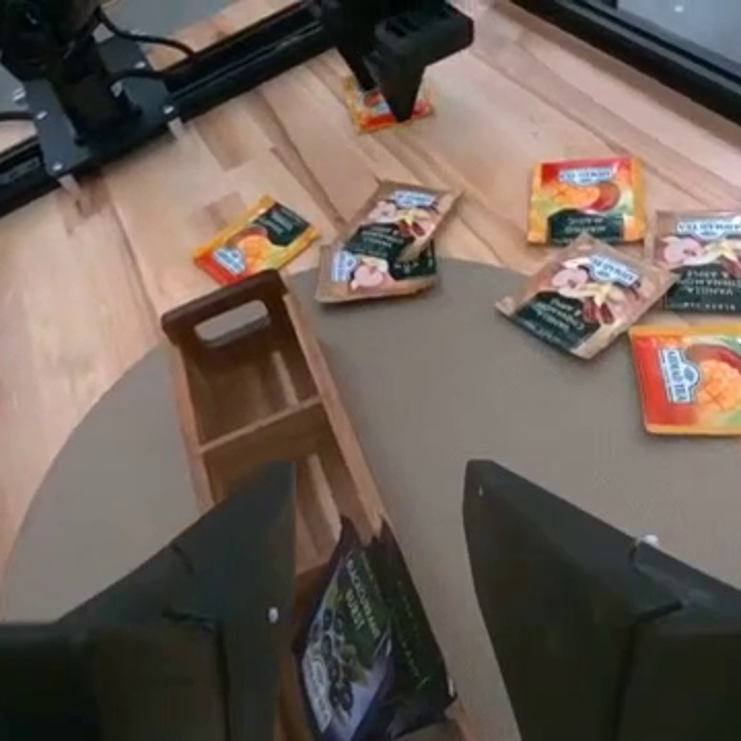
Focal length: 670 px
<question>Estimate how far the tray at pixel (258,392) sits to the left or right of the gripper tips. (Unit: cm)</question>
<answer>5 centimetres left</answer>
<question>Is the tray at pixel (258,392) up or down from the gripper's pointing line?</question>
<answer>down</answer>
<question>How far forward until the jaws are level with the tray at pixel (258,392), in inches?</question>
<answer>about 10 inches</answer>
